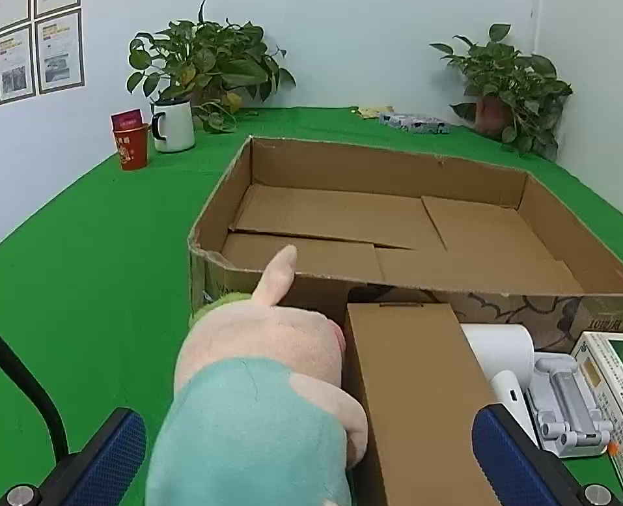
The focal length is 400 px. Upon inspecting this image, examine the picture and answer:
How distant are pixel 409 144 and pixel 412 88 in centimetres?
37.6

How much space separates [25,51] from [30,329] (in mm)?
1436

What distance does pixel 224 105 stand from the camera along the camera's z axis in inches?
44.27

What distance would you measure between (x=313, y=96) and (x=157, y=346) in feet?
3.88

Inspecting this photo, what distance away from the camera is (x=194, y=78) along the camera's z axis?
1.07m

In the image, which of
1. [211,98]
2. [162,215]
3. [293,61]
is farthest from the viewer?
[293,61]

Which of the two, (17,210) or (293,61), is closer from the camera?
(293,61)

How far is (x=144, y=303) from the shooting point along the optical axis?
18.04 inches

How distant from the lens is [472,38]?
48.52 inches

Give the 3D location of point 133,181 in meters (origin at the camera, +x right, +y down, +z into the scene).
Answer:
(-0.370, -0.156, 0.776)

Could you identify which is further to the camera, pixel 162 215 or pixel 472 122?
pixel 472 122

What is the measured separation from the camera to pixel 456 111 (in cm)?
135.8

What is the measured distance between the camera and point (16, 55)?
1155mm

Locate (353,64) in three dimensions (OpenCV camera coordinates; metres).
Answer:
(0.150, -0.667, 1.303)

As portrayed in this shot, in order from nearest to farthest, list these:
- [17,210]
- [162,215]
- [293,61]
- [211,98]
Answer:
[162,215] → [211,98] → [293,61] → [17,210]

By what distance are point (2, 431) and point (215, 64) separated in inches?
43.04

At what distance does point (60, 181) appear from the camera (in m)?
1.47

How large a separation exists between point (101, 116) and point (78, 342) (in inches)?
50.21

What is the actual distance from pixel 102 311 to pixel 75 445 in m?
0.19

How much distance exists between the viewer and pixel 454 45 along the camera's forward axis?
4.106ft

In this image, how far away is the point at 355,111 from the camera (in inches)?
55.13

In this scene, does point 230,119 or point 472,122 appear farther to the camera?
point 472,122

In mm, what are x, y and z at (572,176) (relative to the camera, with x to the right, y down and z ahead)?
(787, -249, 1016)
